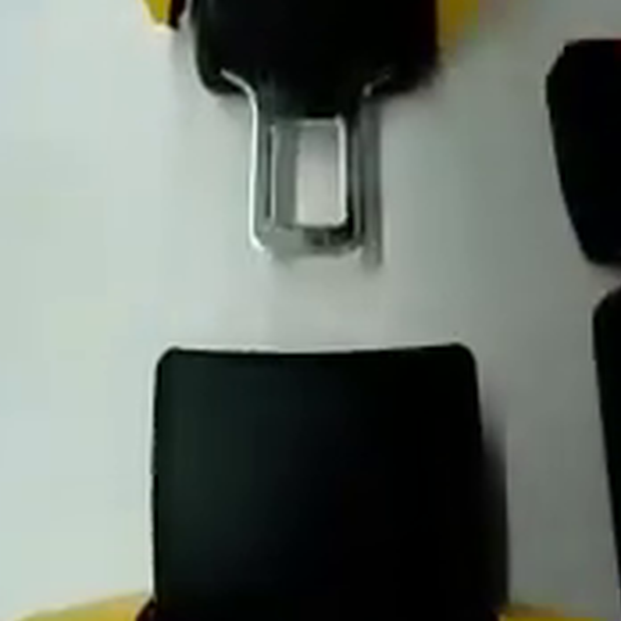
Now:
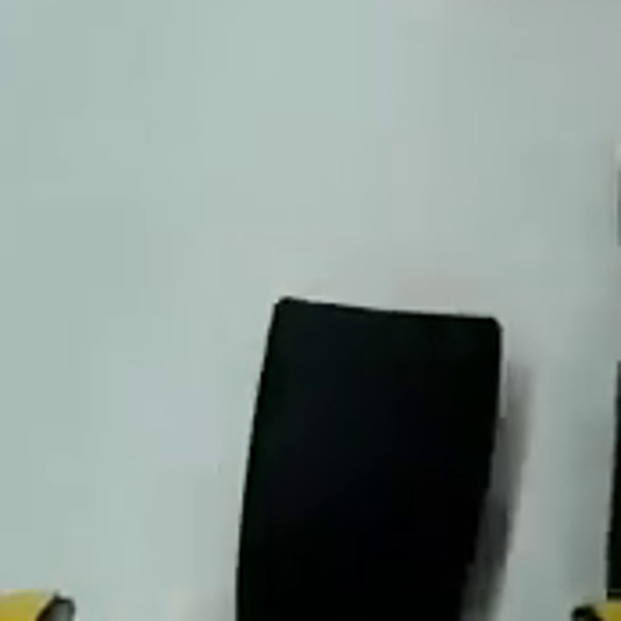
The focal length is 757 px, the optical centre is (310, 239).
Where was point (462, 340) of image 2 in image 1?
[420, 380]
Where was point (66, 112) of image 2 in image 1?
out of view
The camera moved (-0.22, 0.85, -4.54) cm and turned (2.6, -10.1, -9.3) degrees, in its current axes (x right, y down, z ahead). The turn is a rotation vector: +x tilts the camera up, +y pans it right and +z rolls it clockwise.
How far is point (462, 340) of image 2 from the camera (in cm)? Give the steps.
Same point in image 1: (420, 380)
Lens distortion: small
Without the rotation = (420, 380) rotated by (-2.6, 10.1, 9.3) degrees = (534, 450)
Parallax in y = 450 - 340 = 110 px
Pixels from centre = 450 - 239 = 211 px
Depth = (focal length * move down - pixels from centre * move ahead) / parallax = (757 * 0.85 - 211 * (-4.54)) / 110 = (643.45 - (-957.94)) / 110 = 1601.39 / 110 = 14.6 cm
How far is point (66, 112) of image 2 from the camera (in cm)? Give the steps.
Same point in image 1: out of view, so can't triangulate
Depth by eye ~ 22.9 cm
